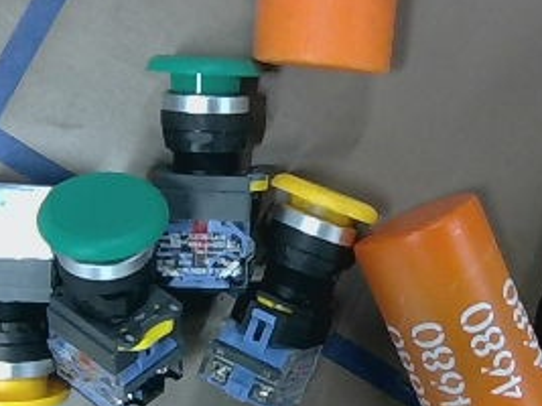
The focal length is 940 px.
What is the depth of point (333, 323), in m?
0.35
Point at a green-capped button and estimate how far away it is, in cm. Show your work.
Position in the image: (98, 220)
Edge pixels: (37, 218), (167, 218)
Size in pixels = 167 - 37 = 130 px
Physical size ≈ 3.7 cm
Distance from the camera = focal length * physical size / size in pixels = 940 * 3.7 / 130 = 26.8 cm
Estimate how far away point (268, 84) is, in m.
0.34
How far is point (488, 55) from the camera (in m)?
0.34
